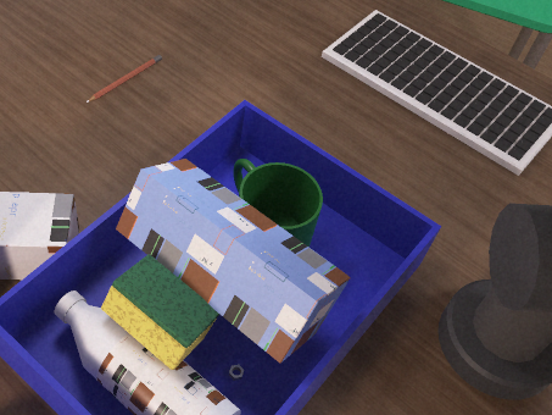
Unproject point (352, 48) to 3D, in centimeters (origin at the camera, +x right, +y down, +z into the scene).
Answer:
(10.5, -22.1, 98.0)

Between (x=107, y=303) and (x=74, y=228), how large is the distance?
0.14m

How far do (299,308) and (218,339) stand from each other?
0.14m

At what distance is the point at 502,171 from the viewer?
89.6 centimetres

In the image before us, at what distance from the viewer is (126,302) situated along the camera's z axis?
0.60m

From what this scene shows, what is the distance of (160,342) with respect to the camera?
601 millimetres

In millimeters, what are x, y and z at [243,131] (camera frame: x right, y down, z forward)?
(-40, -92, 838)

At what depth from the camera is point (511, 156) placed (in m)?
0.89

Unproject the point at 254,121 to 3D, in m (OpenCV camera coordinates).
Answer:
(-0.026, -0.100, 0.812)

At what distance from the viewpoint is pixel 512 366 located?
2.290ft

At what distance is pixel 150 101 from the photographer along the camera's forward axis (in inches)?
35.07

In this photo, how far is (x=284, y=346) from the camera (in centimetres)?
60.5

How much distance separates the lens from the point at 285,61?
96.8 cm

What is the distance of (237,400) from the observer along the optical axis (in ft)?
2.20
